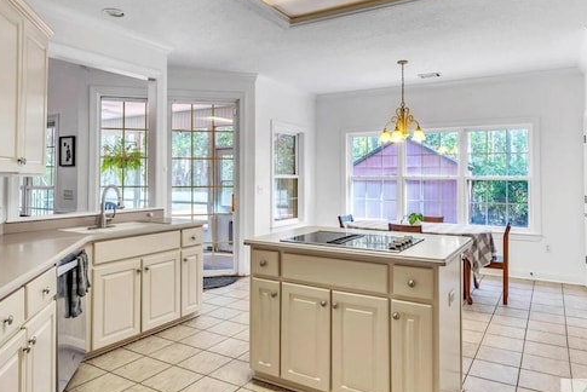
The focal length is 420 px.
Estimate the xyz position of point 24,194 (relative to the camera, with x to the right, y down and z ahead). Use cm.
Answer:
(-326, -3, 516)

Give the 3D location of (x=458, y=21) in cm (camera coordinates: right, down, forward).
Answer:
(137, -146, 342)

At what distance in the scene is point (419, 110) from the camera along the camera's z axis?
5.94m

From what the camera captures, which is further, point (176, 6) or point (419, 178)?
point (419, 178)

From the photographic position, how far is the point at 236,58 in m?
4.56

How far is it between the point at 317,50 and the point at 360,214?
10.0 feet

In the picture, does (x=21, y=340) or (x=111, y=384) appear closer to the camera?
(x=21, y=340)

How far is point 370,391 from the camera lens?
89.2 inches

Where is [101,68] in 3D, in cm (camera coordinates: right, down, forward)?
(-167, -111, 361)

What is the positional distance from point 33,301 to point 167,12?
2.32 meters

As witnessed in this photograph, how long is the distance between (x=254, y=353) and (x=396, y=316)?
984 millimetres

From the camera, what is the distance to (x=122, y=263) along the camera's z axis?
10.4ft

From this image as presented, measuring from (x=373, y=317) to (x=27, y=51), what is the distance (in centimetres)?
247

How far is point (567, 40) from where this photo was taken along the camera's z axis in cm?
393

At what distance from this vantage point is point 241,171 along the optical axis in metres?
5.34

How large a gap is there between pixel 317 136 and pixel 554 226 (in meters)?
3.52

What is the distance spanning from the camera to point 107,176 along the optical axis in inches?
183

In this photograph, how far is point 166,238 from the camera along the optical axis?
351cm

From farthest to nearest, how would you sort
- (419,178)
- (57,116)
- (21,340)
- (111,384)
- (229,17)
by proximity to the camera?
(419,178), (57,116), (229,17), (111,384), (21,340)

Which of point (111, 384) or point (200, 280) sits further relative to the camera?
point (200, 280)

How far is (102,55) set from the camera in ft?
11.6

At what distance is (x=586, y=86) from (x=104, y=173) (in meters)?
5.45

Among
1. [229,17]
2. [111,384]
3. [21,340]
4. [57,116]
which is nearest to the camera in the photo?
[21,340]
